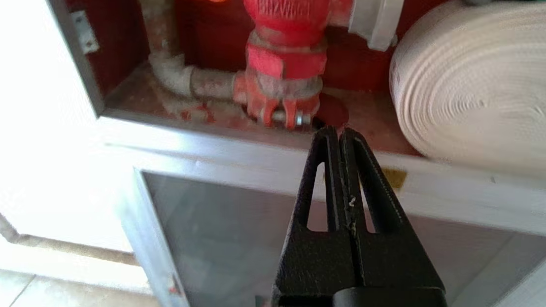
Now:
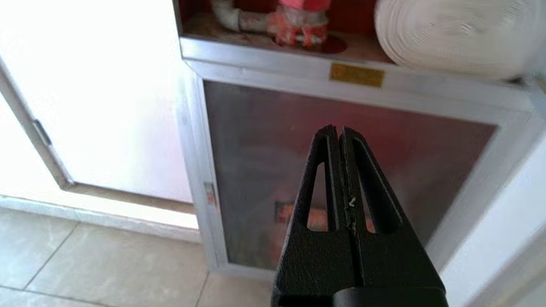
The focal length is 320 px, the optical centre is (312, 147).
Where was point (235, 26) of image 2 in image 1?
[187, 93]
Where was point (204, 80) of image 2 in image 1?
[144, 171]
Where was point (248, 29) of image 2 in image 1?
[205, 96]
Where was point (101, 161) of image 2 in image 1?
[52, 215]
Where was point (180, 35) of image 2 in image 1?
[98, 114]
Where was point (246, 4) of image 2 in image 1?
[206, 55]
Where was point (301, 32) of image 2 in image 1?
[281, 108]
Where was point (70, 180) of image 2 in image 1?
[19, 232]
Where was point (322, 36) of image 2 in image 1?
[312, 110]
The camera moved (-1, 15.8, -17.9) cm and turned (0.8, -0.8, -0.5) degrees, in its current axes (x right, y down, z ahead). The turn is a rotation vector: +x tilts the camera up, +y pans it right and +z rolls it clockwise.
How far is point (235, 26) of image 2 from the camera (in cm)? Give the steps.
In image 1: (187, 93)
Lens distortion: small
Corrected for the turn = (187, 93) rotated by (-0.8, 0.8, 0.5) degrees = (193, 97)
Shift in y = 97 − 26 = 71 px
Pixels from centre = 97 − 147 = -50 px
Depth = (focal length × move down − pixels from centre × move ahead) / shift = (320 × 15.8 − (-50) × (-17.9)) / 71 = (5056 − 895) / 71 = 4161 / 71 = 58.6 cm
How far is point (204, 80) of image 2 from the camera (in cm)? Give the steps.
In image 1: (144, 171)
Lens distortion: small
Corrected for the turn = (144, 171) rotated by (-0.8, 0.8, 0.5) degrees = (149, 174)
Shift in y = 174 − 80 = 94 px
Pixels from centre = 174 − 147 = 27 px
Depth = (focal length × move down − pixels from centre × move ahead) / shift = (320 × 15.8 − 27 × (-17.9)) / 94 = (5056 − (-483.3)) / 94 = 5539.3 / 94 = 58.9 cm
